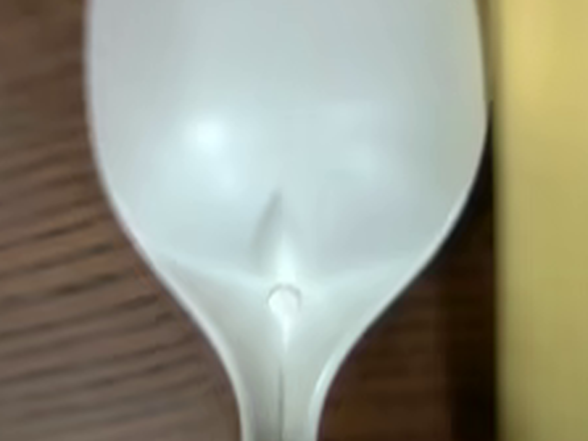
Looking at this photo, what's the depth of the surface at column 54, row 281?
Roughly 3.8 inches.
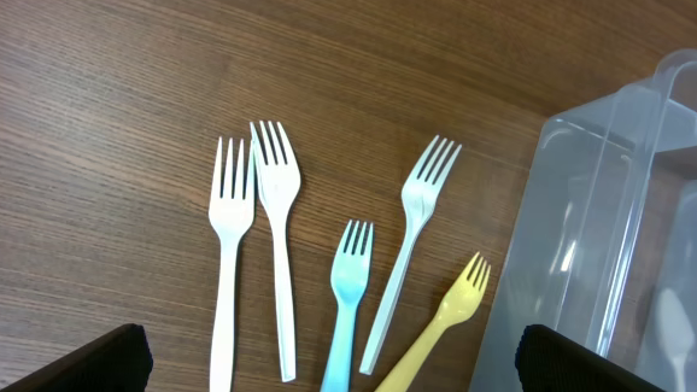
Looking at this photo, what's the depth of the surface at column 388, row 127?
Roughly 10.8 inches.
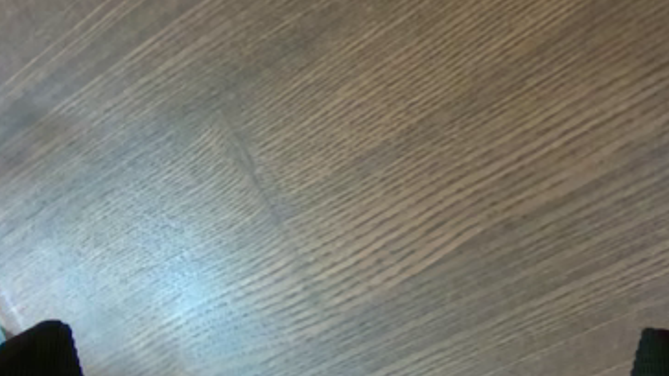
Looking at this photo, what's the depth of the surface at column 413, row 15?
Roughly 9.0 inches.
